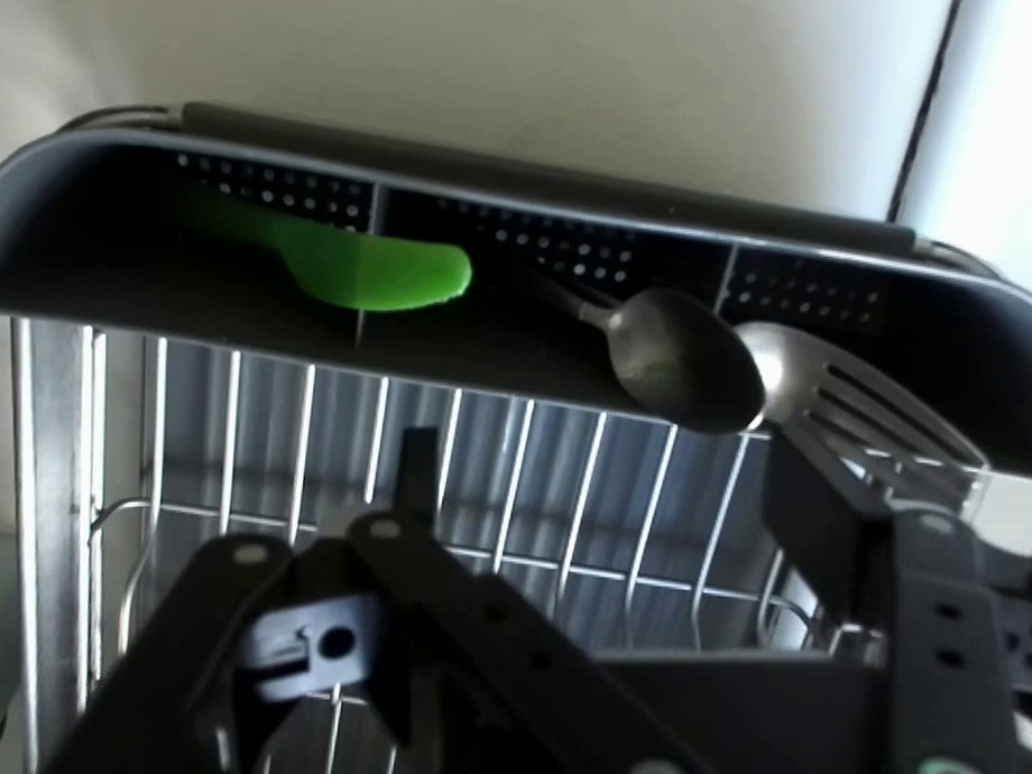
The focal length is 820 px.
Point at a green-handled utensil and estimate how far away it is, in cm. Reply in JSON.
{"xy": [367, 273], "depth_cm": 21.7}
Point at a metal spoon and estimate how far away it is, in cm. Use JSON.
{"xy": [681, 360], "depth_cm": 22.9}
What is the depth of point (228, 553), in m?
0.112
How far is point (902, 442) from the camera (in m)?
0.229
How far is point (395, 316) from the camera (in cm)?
24.3
